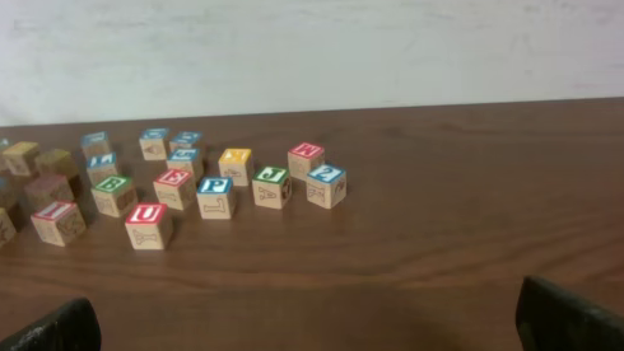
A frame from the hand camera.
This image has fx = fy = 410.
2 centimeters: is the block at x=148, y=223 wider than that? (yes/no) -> yes
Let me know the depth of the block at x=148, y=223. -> Looks like 0.359 meters.
